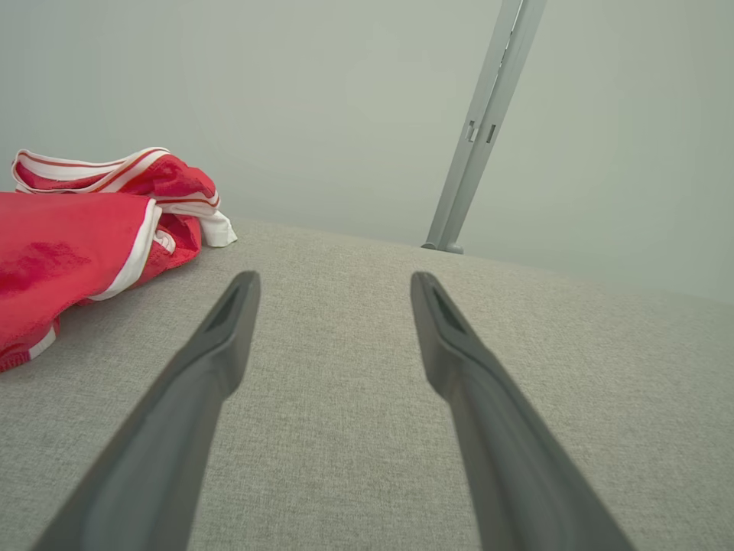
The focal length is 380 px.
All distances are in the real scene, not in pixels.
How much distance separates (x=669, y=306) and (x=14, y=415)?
664 millimetres

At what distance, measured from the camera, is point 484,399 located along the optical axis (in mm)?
77

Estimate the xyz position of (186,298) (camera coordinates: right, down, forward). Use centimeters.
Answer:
(-15.0, 1.9, 29.6)

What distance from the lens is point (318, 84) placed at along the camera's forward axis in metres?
0.616

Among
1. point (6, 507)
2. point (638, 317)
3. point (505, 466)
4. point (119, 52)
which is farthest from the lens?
point (119, 52)

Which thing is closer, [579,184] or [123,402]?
[123,402]

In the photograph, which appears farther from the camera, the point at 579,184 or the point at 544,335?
the point at 579,184

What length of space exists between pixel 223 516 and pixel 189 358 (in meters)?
0.146

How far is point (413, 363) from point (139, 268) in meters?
0.221

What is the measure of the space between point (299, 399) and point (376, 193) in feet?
1.776

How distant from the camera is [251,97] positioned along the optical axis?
1.995 ft

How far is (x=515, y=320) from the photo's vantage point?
1.303 ft

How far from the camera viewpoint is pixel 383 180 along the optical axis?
0.712 meters

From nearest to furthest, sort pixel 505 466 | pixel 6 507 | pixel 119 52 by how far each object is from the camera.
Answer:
pixel 505 466 < pixel 6 507 < pixel 119 52

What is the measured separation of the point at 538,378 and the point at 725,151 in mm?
805

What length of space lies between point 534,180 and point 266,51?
0.548 metres

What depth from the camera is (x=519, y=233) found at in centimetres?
81.1

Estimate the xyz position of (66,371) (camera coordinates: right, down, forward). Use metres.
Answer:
(-0.191, 0.062, 0.216)

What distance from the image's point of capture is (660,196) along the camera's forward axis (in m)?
0.814

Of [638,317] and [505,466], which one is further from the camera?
[638,317]

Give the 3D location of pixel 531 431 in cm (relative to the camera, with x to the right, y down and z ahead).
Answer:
(2.9, 2.7, 7.0)

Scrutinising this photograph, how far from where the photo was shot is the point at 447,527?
21.3 centimetres

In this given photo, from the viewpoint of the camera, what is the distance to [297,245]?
16.00 inches
